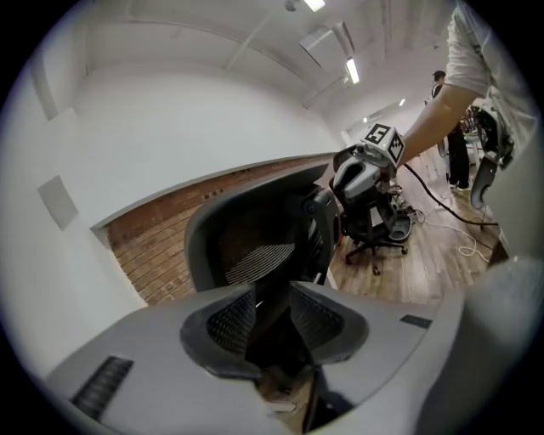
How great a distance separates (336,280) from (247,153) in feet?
5.489

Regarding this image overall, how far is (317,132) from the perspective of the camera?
2.732 m

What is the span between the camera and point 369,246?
1.246 meters

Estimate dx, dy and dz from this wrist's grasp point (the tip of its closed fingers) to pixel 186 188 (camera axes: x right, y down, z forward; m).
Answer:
(-0.656, -0.277, 0.727)

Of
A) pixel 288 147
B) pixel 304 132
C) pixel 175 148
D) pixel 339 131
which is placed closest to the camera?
pixel 175 148

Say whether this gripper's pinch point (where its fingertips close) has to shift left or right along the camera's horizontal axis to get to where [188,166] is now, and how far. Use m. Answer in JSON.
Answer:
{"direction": "left", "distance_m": 0.620}

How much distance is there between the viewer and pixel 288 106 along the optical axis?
209.9cm

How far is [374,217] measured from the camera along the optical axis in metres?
0.969

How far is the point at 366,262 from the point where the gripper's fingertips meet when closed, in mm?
1651

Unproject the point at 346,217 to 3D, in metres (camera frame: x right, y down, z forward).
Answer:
(0.736, -0.010, 1.191)

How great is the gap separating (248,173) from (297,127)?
1637 millimetres

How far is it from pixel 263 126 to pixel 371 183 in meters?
1.678

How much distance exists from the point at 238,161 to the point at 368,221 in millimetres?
1300

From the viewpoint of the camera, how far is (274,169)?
1.546 meters

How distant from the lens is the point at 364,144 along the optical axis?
234 millimetres

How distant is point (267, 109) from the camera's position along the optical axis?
1.595 m

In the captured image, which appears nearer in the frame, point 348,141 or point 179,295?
point 179,295

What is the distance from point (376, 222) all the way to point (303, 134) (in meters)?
2.060

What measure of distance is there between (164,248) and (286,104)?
3.002 m

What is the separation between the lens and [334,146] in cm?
341.0

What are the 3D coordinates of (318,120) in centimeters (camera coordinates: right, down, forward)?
(133.8, -292.9, 316.0)

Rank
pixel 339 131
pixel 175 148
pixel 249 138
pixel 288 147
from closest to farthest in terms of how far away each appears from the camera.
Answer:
pixel 175 148, pixel 249 138, pixel 288 147, pixel 339 131

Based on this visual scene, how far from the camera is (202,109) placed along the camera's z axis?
910 millimetres

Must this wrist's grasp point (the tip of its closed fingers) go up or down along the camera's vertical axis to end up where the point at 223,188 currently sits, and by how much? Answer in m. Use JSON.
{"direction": "up", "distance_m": 0.312}

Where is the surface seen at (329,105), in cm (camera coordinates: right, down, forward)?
(199.5, -402.1, 348.0)

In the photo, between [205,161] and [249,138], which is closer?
[205,161]
